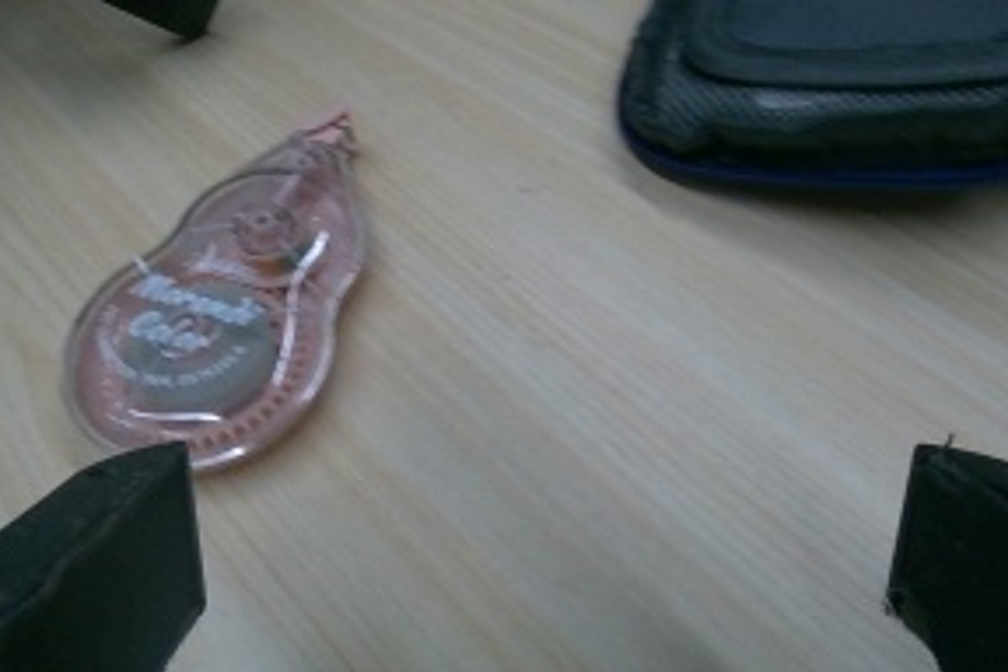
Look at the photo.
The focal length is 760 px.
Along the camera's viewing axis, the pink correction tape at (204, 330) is 14.9 cm out.
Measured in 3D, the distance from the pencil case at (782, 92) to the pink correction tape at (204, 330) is 12.9 cm.
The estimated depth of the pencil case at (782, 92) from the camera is 16.0 cm.
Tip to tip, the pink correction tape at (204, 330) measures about 7.2 cm.
